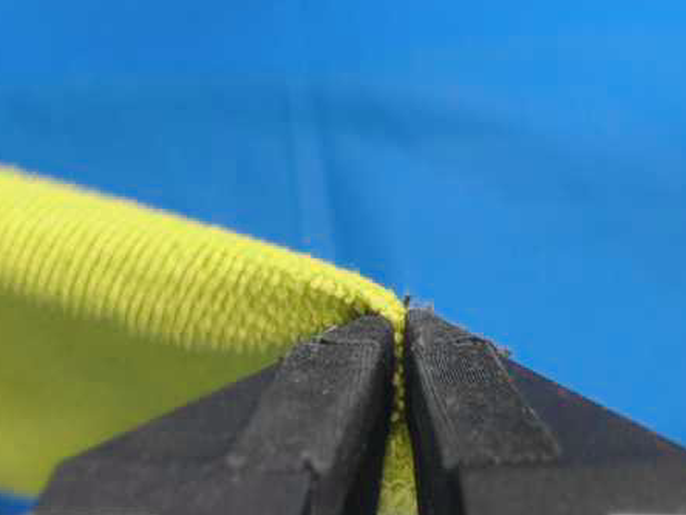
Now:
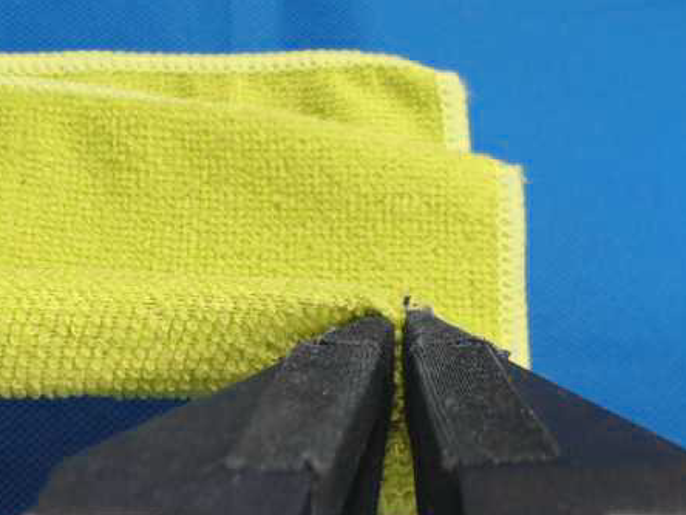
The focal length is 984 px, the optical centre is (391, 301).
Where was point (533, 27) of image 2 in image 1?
[506, 246]
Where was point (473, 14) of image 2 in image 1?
[464, 242]
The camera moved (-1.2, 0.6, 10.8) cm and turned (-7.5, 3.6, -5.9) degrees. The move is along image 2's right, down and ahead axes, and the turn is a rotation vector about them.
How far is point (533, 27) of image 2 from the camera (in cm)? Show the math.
Match in image 1: (506, 246)
Lens distortion: small
Corrected for the turn = (506, 246) rotated by (7.5, -3.6, 5.9) degrees = (457, 125)
Shift in y = 125 - 27 = 98 px
Pixels from centre = 125 - 301 = -176 px
Depth = (focal length * move down - pixels from centre * move ahead) / shift = (984 * 0.6 - (-176) * 10.8) / 98 = (590.4 - (-1900.8)) / 98 = 2491.2 / 98 = 25.4 cm
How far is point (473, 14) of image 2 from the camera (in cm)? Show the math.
Match in image 1: (464, 242)
Lens distortion: small
Corrected for the turn = (464, 242) rotated by (7.5, -3.6, 5.9) degrees = (415, 116)
Shift in y = 116 - 14 = 102 px
Pixels from centre = 116 - 301 = -185 px
Depth = (focal length * move down - pixels from centre * move ahead) / shift = (984 * 0.6 - (-185) * 10.8) / 102 = (590.4 - (-1998)) / 102 = 2588.4 / 102 = 25.4 cm
